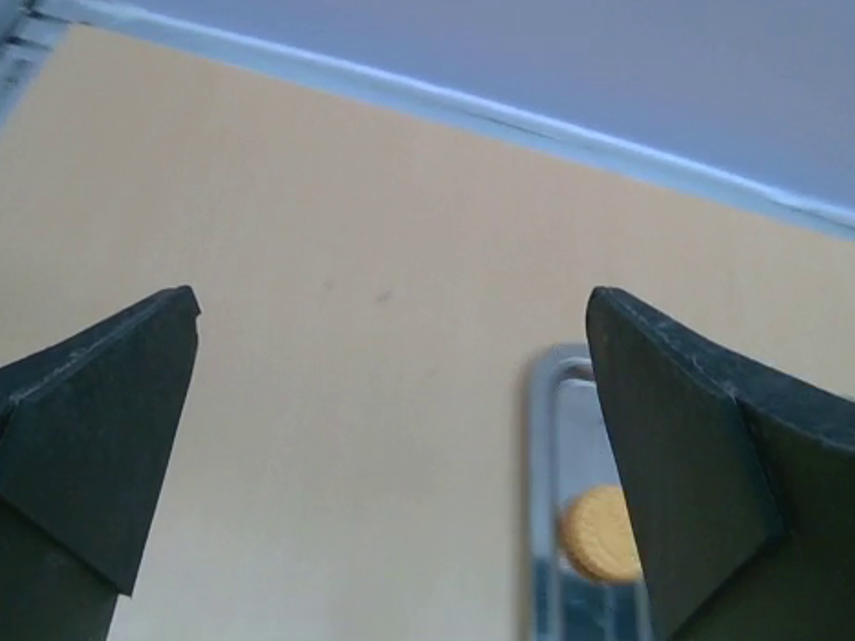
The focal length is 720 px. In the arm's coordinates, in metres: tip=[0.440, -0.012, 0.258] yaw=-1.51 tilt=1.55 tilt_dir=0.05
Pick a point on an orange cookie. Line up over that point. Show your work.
Orange cookie: pixel (594, 528)
Going straight down, the gripper lands at: (254, 564)
Offset right in the picture ≈ 0.172 m
Offset up in the picture ≈ 0.024 m
Picture right, in the arm's axes = (cos(yaw), sin(yaw)) = (cos(-1.51), sin(-1.51)) = (0.061, -0.998)
Picture up, in the arm's axes = (-sin(yaw), cos(yaw)) = (0.998, 0.061)
Move = offset right × picture right + offset up × picture up = 0.172 × (0.061, -0.998) + 0.024 × (0.998, 0.061) = (0.034, -0.170) m
Target = tip + move = (0.440, -0.012) + (0.034, -0.170) = (0.474, -0.182) m
Length of the move = √(0.034² + (-0.170)²) = 0.173 m
Lined up before moving (within 0.02 m)? 0.173 ≥ 0.02, so no
